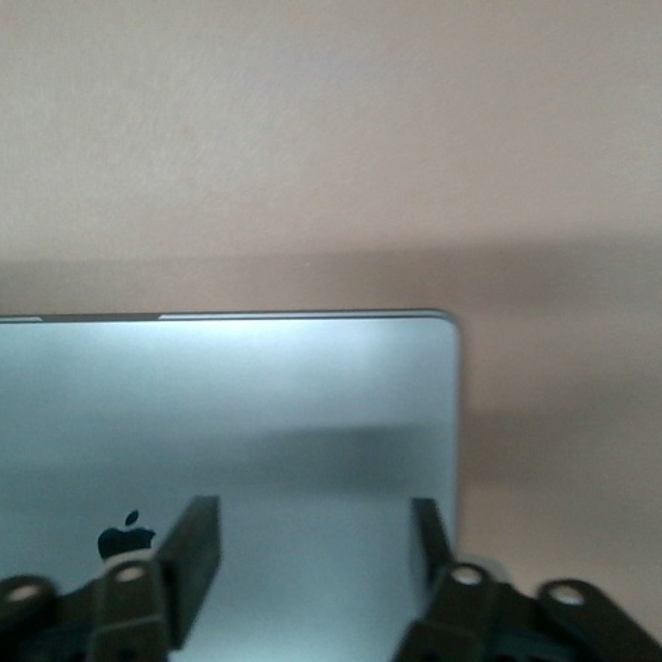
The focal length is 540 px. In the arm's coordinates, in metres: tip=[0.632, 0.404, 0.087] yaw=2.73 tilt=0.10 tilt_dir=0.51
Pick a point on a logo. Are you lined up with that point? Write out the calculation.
Logo: pixel (126, 536)
Spot straight below the gripper: (337, 426)
Gap right in the picture ≈ -0.102 m
Gap up in the picture ≈ -0.056 m
Picture right, in the arm's axes = (cos(yaw), sin(yaw)) = (cos(2.73), sin(2.73)) = (-0.916, 0.400)
Picture up, in the arm's axes = (-sin(yaw), cos(yaw)) = (-0.400, -0.916)
Move = gap right × picture right + gap up × picture up = -0.102 × (-0.916, 0.400) + (-0.056) × (-0.400, -0.916) = (0.116, 0.010) m
New position = tip + move = (0.632, 0.404) + (0.116, 0.010) = (0.748, 0.414) m
Length of the move = √(0.116² + 0.010²) = 0.116 m
Lined up (within 0.02 m)? 0.116 ≥ 0.02, so no
